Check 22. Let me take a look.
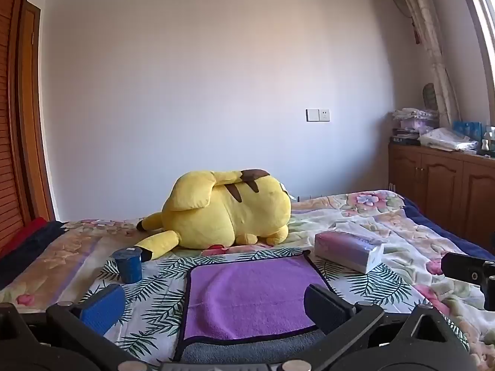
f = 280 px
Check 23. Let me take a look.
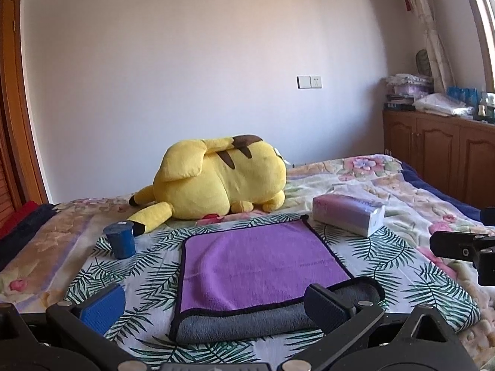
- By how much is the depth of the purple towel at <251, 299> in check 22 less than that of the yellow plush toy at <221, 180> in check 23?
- 10.3 inches
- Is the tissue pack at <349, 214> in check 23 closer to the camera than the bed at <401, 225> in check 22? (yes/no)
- Yes
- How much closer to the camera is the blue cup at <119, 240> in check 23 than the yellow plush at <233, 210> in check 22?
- 9.4 inches
